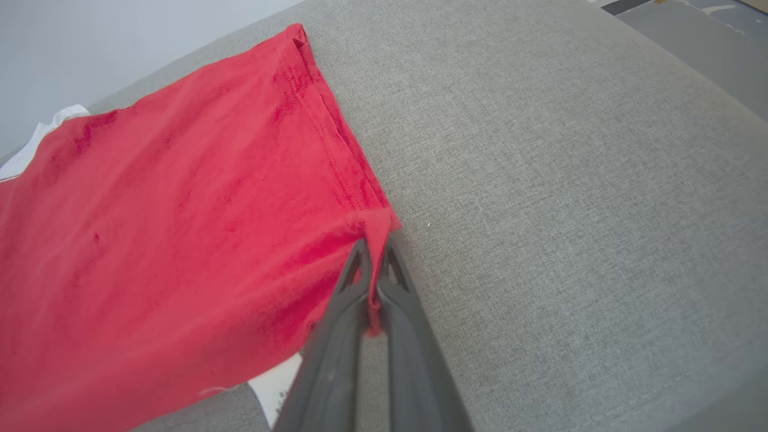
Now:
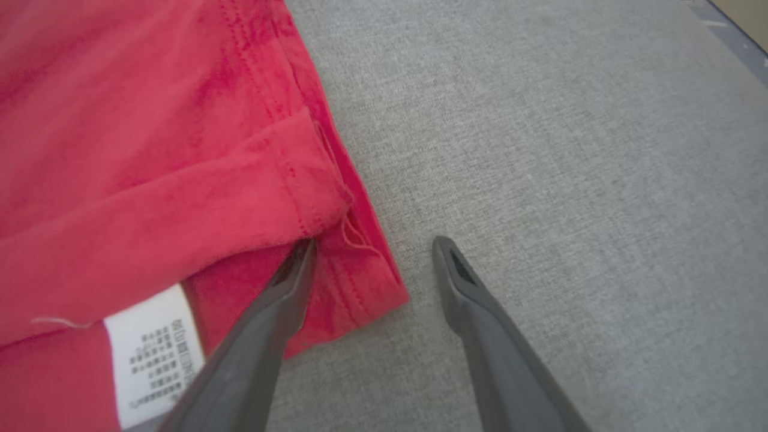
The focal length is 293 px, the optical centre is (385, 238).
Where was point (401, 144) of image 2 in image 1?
[378, 124]
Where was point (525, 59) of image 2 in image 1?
[454, 68]
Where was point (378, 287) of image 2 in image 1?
[365, 193]
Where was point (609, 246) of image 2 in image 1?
[501, 158]
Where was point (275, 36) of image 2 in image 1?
[311, 83]
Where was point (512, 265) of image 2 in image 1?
[439, 174]
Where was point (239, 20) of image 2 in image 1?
[293, 77]
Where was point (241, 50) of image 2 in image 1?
[295, 92]
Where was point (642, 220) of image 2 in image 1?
[525, 141]
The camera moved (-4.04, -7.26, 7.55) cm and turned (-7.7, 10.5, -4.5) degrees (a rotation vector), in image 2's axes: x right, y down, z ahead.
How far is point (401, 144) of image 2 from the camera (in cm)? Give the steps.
In image 1: (378, 124)
Lens distortion: small
With the camera's turn undone = (378, 124) rotated by (7.7, -10.5, 4.5) degrees = (333, 71)
Shift in y = 71 - 144 = -73 px
Pixels from centre = 71 - 238 = -167 px
Depth = (focal length * move down - pixels from centre * move ahead) / shift = (293 * (-7.26) - (-167) * 7.55) / (-73) = (-2127.18 - (-1260.85)) / (-73) = -866.33 / (-73) = 11.9 cm
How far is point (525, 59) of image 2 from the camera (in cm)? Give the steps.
In image 1: (454, 68)
Lens distortion: small
With the camera's turn undone = (454, 68) rotated by (7.7, -10.5, 4.5) degrees = (418, 22)
Shift in x = 418 - 525 = -107 px
Pixels from centre = 418 - 385 = 33 px
Depth = (focal length * move right - pixels from centre * move ahead) / shift = (293 * (-4.04) - 33 * 7.55) / (-107) = (-1183.72 - 249.15) / (-107) = -1432.87 / (-107) = 13.4 cm
